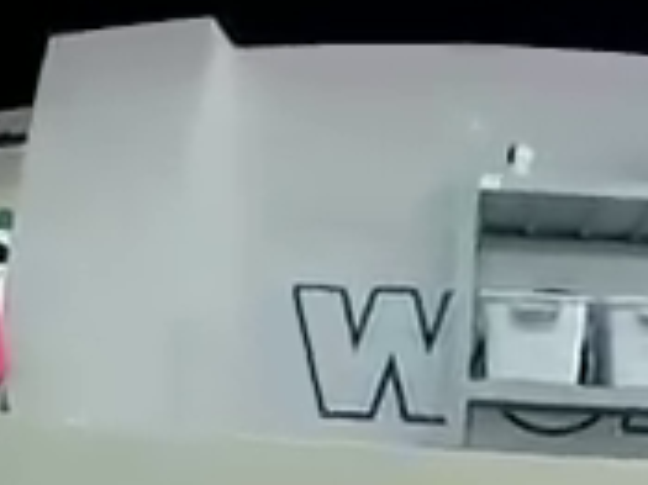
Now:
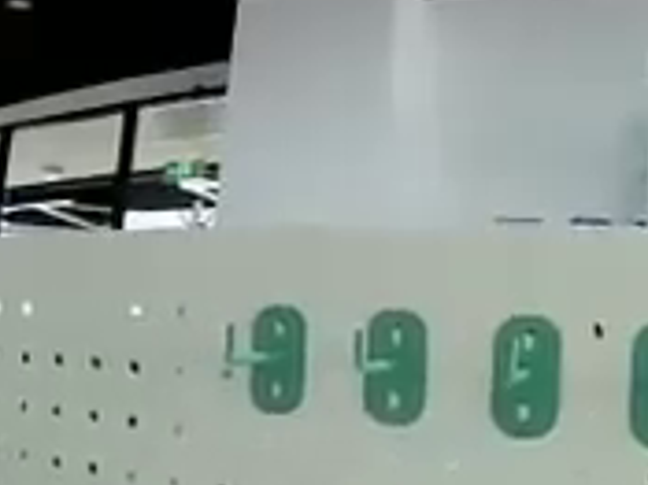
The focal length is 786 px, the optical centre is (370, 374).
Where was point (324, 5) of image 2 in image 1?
[135, 51]
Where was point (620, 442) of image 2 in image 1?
out of view
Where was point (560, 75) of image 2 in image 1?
[373, 134]
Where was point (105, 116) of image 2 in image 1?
out of view
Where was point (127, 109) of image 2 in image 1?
out of view
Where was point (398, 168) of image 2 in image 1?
[196, 227]
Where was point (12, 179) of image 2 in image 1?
out of view
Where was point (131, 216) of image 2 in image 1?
out of view
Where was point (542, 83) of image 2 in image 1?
[354, 141]
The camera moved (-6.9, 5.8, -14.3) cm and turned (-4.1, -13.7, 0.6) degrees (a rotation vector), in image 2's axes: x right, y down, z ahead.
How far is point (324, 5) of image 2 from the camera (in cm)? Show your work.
Match in image 1: (135, 51)
Lens distortion: too large to triangulate
Depth ≈ 292.2 cm
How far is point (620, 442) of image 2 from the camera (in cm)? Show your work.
Match in image 1: out of view, so can't triangulate
Depth ≈ 27.5 cm
